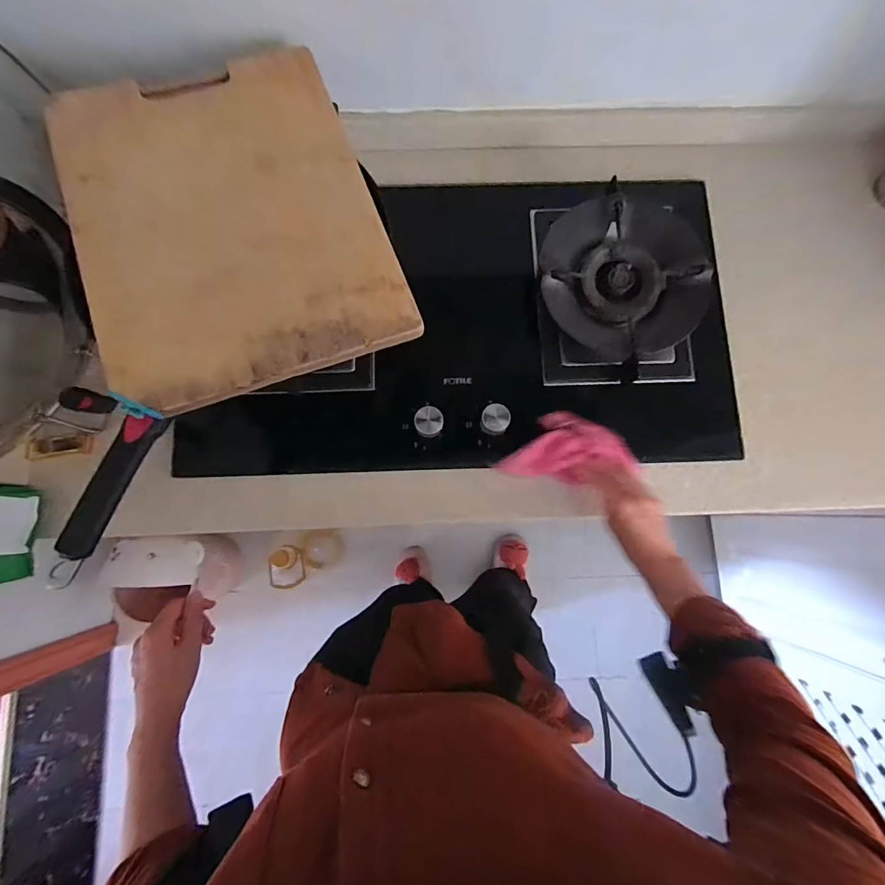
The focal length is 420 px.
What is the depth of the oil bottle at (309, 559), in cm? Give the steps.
Endpoints: (268, 578), (342, 536)
Physical size ≈ 22.8 cm
Size in the image = sqrt((342 - 268)^2 + (578 - 536)^2) = 85 px
Depth = focal length * physical size / size in the image = 420 * 22.8 / 85 = 112.7 cm
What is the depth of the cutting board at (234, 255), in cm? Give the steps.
Endpoints: (129, 81), (227, 399)
Physical size ≈ 35.7 cm
Size in the image = sqrt((227 - 129)^2 + (399 - 81)^2) = 333 px
Depth = focal length * physical size / size in the image = 420 * 35.7 / 333 = 45.0 cm
